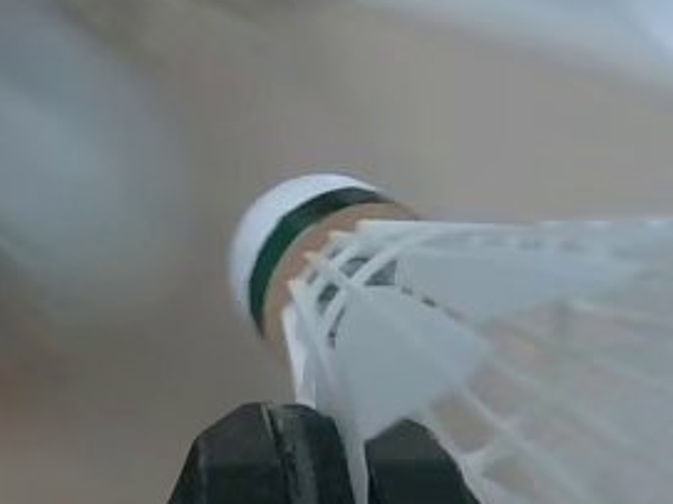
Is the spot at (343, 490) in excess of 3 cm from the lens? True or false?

true

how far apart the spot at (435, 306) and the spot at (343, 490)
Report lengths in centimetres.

4.0

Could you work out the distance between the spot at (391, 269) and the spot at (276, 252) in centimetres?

1.4

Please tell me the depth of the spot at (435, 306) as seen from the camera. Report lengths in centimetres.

10.9

